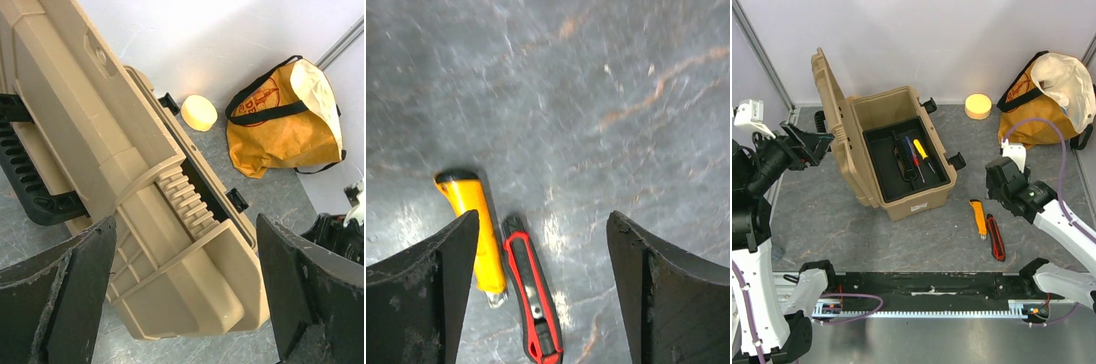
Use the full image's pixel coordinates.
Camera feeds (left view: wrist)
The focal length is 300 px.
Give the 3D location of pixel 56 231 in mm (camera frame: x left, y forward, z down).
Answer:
(232, 553, 91)

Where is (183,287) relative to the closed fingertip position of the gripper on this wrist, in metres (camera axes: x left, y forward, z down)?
(0.001, 0.046, 0.050)

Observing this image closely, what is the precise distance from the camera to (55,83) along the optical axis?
228mm

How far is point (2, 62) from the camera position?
0.299 meters

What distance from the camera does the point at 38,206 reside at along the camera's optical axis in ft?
0.813

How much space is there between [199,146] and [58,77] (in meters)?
0.642

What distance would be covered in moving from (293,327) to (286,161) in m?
0.796

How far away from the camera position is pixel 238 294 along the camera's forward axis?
0.643 feet

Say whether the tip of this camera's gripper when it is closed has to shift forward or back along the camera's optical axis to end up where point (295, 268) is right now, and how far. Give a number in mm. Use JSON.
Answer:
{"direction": "back", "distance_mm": 56}

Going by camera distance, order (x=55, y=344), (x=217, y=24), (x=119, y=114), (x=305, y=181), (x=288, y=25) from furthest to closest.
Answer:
(x=305, y=181), (x=288, y=25), (x=217, y=24), (x=119, y=114), (x=55, y=344)

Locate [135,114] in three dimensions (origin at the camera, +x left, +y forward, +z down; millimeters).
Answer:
(33, 213, -48)

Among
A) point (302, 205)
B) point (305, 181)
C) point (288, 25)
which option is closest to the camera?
point (288, 25)

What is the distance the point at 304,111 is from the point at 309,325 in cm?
77.9

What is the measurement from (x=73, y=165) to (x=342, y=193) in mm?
880

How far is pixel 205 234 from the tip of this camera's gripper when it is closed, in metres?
0.047

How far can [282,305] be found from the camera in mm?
107

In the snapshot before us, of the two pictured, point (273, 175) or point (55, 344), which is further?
point (273, 175)

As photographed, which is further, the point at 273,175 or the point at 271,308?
the point at 273,175

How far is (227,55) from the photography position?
32.06 inches

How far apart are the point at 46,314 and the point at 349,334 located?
7.3 centimetres

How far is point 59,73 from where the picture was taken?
0.227 metres

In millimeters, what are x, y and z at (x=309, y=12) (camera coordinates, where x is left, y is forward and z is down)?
(-337, 769, -447)

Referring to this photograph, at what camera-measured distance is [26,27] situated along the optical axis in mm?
236

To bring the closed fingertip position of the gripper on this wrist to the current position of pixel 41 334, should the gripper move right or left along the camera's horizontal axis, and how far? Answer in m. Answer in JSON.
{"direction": "left", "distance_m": 0.037}

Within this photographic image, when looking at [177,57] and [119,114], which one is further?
[177,57]

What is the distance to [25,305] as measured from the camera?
0.067 meters

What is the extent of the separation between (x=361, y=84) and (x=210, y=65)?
0.452 meters
